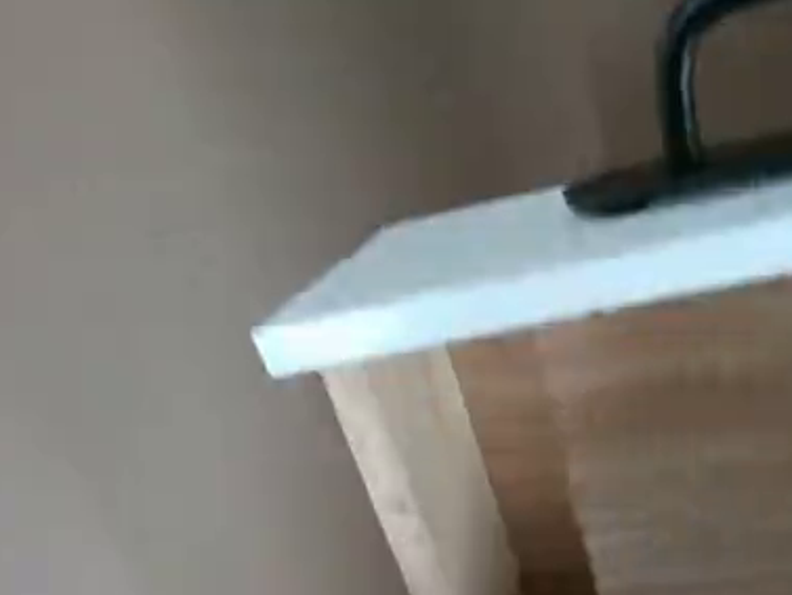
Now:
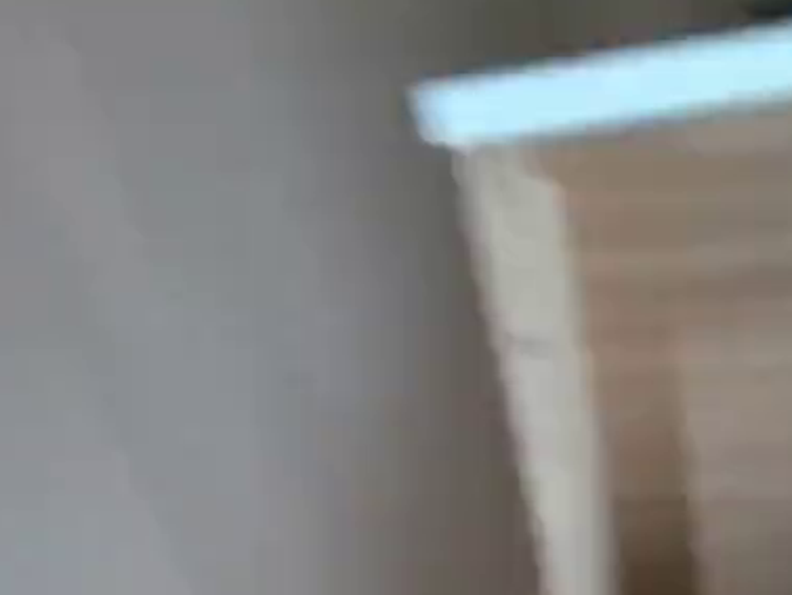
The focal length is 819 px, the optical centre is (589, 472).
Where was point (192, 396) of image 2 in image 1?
[119, 399]
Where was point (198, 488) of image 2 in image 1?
[135, 493]
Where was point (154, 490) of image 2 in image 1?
[92, 497]
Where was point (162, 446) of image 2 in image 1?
[95, 452]
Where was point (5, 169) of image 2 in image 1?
out of view
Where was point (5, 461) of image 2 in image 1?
out of view
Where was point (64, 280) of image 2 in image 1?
out of view
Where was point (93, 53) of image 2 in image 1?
out of view
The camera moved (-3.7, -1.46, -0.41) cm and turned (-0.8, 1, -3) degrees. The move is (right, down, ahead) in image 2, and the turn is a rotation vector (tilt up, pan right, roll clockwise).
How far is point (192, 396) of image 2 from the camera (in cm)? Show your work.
Match in image 1: (119, 399)
Lens distortion: small
Without the rotation = (119, 399) rotated by (0.8, -1, 3) degrees = (104, 361)
Disparity in x = 104 - 192 = -88 px
Pixels from centre = 104 - 589 = -485 px
Depth = (focal length * move right - pixels from centre * move ahead) / disparity = (819 * (-3.7) - (-485) * (-0.41)) / (-88) = (-3030.3 - 198.85) / (-88) = -3229.15 / (-88) = 36.7 cm
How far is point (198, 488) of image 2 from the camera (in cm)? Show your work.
Match in image 1: (135, 493)
Lens distortion: small
Without the rotation = (135, 493) rotated by (0.8, -1, 3) degrees = (116, 457)
Disparity in x = 116 - 198 = -82 px
Pixels from centre = 116 - 589 = -473 px
Depth = (focal length * move right - pixels from centre * move ahead) / disparity = (819 * (-3.7) - (-473) * (-0.41)) / (-82) = (-3030.3 - 193.93) / (-82) = -3224.23 / (-82) = 39.3 cm
